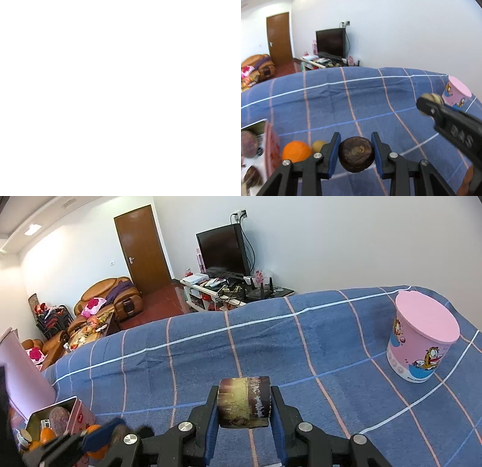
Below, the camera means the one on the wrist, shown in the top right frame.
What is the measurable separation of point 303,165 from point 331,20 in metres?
1.992

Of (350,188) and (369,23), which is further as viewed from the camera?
(369,23)

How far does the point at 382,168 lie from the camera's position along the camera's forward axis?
6.5 centimetres

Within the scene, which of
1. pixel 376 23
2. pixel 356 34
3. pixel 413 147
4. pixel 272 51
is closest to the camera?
pixel 413 147

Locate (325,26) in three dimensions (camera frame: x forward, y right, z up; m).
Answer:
(1.581, -0.642, 1.339)

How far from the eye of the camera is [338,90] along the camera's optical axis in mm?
223

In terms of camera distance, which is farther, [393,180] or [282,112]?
[282,112]

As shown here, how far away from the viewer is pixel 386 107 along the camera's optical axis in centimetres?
23.7

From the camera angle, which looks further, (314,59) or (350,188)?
(314,59)

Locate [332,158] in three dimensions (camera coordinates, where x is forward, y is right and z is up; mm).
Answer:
(73, -22, -47)

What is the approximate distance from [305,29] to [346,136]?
9.741 feet

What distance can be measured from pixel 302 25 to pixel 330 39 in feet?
5.528

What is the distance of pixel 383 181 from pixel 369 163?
6.2 cm

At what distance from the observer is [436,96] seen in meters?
0.125

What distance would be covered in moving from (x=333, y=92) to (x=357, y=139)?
5.60 inches

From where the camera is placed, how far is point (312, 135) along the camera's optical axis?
0.540ft

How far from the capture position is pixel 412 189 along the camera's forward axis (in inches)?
3.82

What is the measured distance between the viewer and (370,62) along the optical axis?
1.321m

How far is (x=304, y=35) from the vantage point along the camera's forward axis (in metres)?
2.209

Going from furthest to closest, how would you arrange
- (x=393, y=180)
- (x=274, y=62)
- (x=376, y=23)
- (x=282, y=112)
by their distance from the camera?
(x=274, y=62) > (x=376, y=23) > (x=282, y=112) > (x=393, y=180)

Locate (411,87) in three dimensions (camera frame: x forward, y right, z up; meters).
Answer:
(0.272, 0.136, 0.031)

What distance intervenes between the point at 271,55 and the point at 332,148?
4.208 meters

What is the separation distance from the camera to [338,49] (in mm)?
1401
